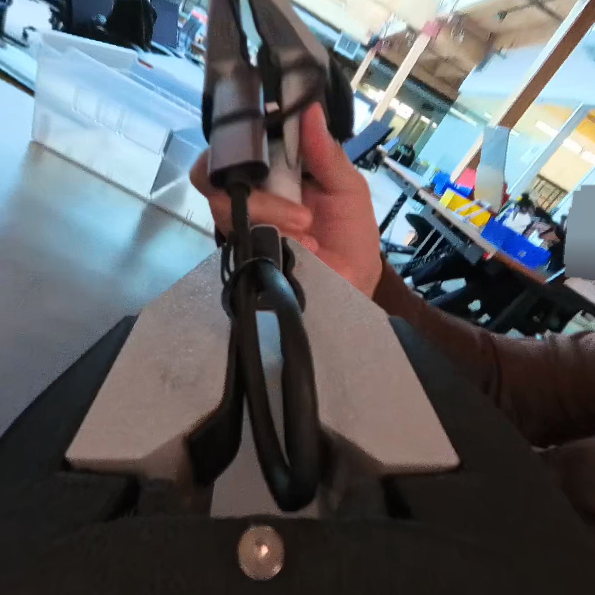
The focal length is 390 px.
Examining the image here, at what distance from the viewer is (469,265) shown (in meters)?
2.591

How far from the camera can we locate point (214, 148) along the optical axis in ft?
0.402

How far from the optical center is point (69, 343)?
0.682 feet

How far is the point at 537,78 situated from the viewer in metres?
3.884

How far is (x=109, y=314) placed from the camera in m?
0.241

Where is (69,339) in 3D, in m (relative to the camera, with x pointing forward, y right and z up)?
(0.210, -0.127, -0.022)

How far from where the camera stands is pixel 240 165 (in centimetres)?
11.5

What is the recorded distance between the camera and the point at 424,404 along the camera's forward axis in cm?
7.7

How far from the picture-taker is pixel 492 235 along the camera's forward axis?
231.2 centimetres

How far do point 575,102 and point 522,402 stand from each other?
589.7 cm

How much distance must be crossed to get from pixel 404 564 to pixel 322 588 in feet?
0.035

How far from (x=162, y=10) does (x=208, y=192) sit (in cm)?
348.0

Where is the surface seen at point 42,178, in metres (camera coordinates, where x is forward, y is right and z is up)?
(0.327, -0.228, 0.107)

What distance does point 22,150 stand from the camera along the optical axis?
348mm

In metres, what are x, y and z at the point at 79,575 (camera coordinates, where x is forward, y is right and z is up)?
(0.048, -0.027, -0.033)
